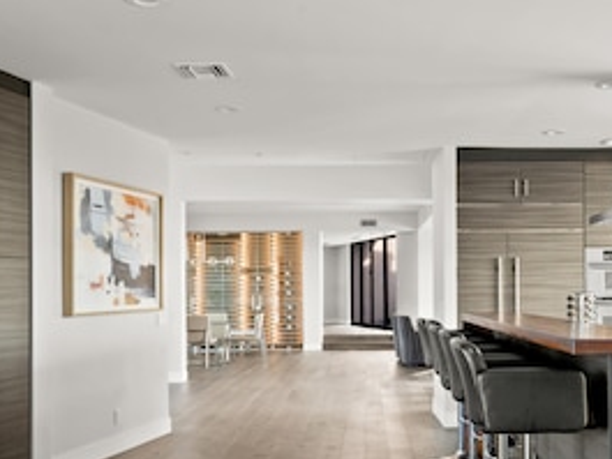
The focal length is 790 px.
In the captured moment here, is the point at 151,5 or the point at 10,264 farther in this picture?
the point at 10,264

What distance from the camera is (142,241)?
247 inches

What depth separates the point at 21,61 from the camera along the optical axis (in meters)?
4.62

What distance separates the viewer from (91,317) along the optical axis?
566 cm

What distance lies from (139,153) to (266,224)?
7.38 metres

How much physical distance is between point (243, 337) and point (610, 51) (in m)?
9.92

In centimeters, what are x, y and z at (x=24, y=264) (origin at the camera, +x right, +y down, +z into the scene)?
(-170, 23, 499)

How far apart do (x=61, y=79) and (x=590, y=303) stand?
3.34 m

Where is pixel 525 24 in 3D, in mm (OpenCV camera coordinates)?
(1054, -975, 3776)

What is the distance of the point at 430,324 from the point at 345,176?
464 cm

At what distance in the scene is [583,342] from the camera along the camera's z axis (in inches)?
111

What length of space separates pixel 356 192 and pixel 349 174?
0.87 ft

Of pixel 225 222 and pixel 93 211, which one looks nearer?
pixel 93 211

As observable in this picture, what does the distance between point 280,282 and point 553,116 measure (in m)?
8.57

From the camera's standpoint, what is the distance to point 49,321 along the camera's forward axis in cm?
522

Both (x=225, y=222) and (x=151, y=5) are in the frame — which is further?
(x=225, y=222)

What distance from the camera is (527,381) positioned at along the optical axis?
298cm

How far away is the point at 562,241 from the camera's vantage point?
6852 mm

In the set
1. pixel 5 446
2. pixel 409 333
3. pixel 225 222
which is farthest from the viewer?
pixel 225 222

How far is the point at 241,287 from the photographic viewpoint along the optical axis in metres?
14.0

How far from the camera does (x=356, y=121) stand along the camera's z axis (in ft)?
19.9

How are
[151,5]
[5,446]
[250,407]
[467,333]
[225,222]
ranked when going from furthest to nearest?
[225,222], [250,407], [467,333], [5,446], [151,5]

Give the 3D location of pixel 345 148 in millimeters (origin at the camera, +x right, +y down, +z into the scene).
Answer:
(385, -742, 7478)
